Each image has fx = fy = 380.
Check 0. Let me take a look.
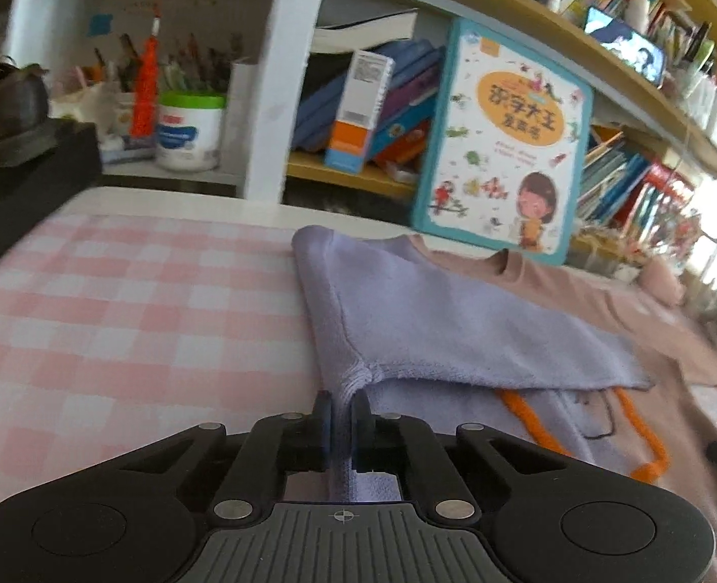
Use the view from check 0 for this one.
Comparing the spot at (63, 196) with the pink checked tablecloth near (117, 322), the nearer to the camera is the pink checked tablecloth near (117, 322).
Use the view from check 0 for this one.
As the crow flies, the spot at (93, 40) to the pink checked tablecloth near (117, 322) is 0.648 m.
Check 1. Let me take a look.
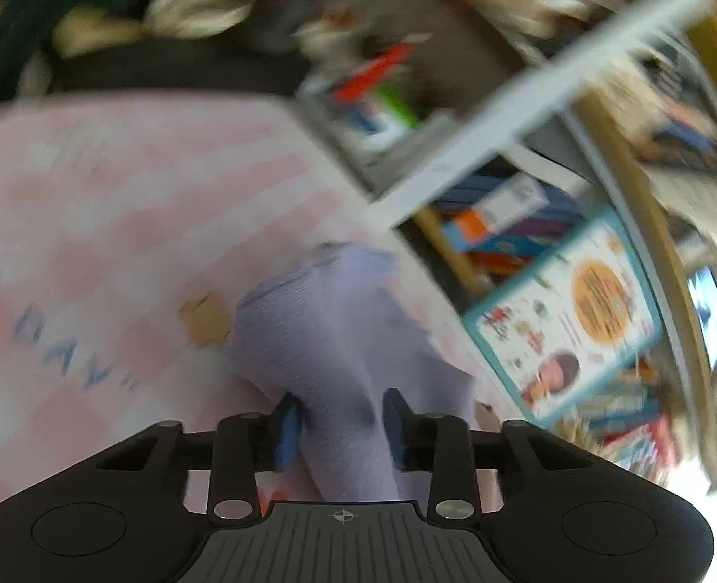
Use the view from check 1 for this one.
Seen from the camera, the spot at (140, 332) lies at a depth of 0.158 m.
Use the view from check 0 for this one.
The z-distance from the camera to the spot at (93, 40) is 0.453 m.
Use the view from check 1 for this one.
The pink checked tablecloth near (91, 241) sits 0.157 m from the camera.
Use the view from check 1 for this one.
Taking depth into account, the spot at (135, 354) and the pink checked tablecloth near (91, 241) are 0.065 m apart.
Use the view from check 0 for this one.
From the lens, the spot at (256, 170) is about 0.382 m away.
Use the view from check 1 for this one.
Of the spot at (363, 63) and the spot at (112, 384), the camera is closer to the spot at (112, 384).
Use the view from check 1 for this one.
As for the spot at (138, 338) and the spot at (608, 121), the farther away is the spot at (608, 121).
